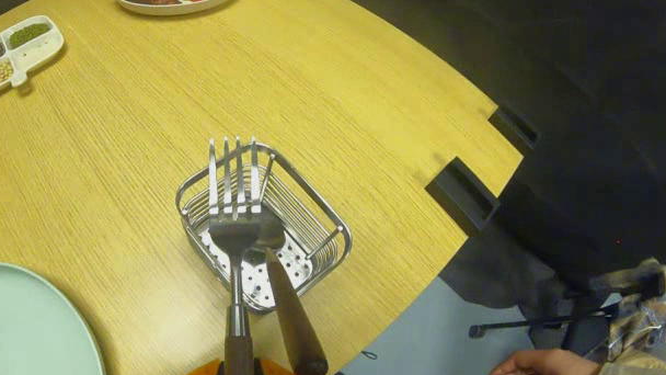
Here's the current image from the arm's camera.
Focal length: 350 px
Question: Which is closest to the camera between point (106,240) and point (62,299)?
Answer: point (62,299)

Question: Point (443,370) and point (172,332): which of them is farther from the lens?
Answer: point (443,370)

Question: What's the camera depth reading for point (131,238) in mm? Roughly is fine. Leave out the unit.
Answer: 270

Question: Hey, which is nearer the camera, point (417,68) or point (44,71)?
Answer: point (44,71)

